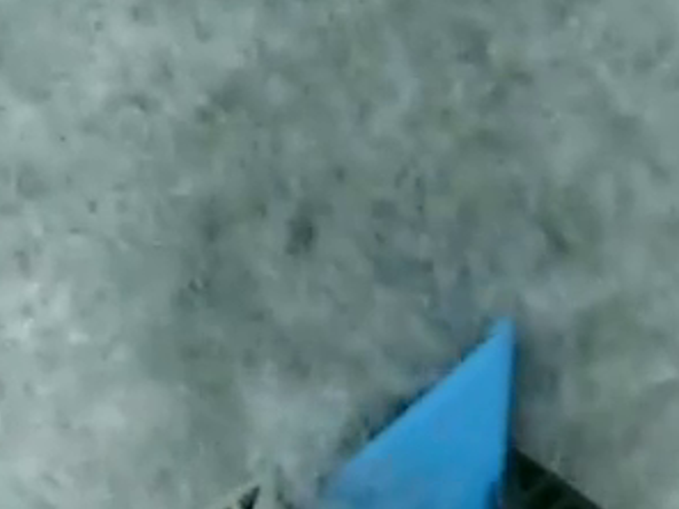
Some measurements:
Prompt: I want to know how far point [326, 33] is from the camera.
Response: about 11.9 centimetres

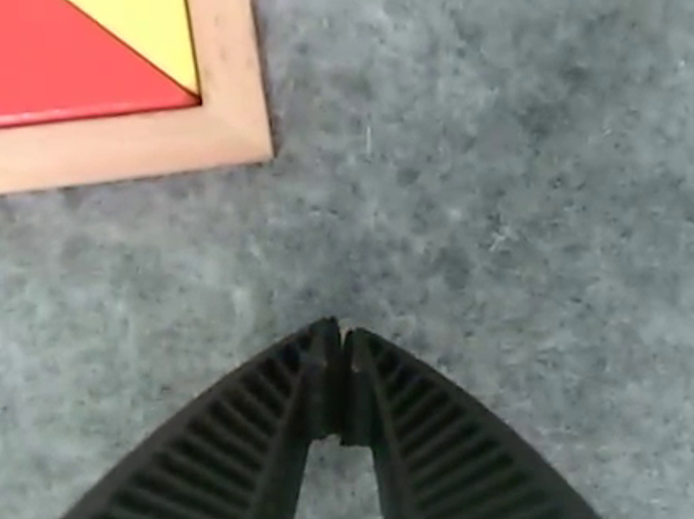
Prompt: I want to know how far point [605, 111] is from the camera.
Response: about 13.4 centimetres

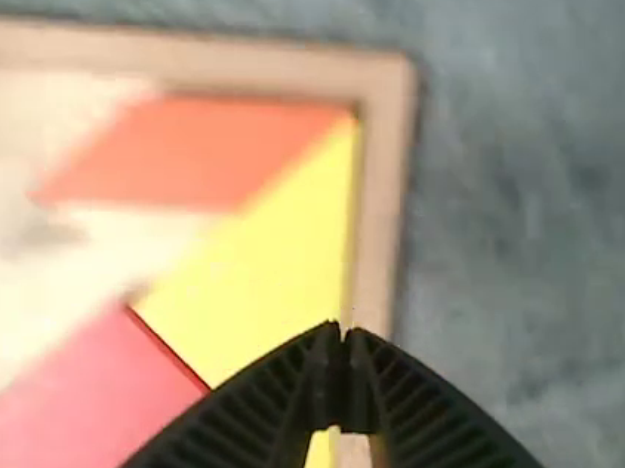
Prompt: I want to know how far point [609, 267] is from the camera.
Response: about 16.3 centimetres

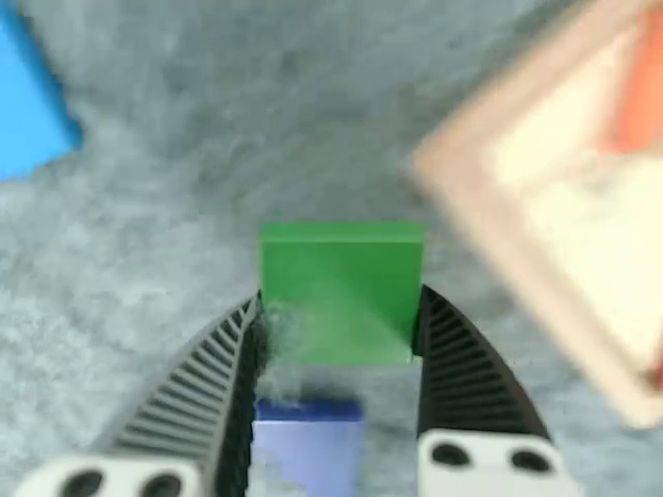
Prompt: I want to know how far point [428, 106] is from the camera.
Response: about 11.9 centimetres

